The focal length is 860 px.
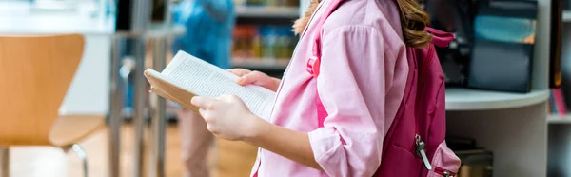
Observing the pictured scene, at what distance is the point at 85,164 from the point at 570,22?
6.07 feet

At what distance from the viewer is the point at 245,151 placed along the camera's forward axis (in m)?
4.91

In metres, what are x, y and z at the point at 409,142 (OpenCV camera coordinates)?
(0.20, 0.09, 1.37)

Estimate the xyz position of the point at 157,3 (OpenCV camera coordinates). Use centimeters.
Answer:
(-56, -37, 372)

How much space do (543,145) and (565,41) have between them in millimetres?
1036

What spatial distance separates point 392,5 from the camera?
4.42 feet

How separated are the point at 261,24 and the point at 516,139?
3781mm

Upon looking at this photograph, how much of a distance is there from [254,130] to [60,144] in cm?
162

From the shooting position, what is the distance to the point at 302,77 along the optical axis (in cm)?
134

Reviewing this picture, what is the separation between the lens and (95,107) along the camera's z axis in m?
5.14

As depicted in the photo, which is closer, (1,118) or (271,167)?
(271,167)

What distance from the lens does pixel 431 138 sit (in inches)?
56.8

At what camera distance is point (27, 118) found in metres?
2.63

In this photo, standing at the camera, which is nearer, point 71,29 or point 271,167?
point 271,167

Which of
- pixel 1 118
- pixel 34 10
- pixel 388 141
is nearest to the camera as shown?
pixel 388 141

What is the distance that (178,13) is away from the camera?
4492mm

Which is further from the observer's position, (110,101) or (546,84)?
(110,101)

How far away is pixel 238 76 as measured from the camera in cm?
165

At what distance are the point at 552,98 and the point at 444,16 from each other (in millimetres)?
1117

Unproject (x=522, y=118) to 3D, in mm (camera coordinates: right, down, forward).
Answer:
(641, 81, 2312)

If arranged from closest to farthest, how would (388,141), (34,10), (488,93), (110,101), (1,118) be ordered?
(388,141) < (488,93) < (1,118) < (110,101) < (34,10)

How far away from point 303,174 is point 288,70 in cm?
17

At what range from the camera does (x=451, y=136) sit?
91.6 inches
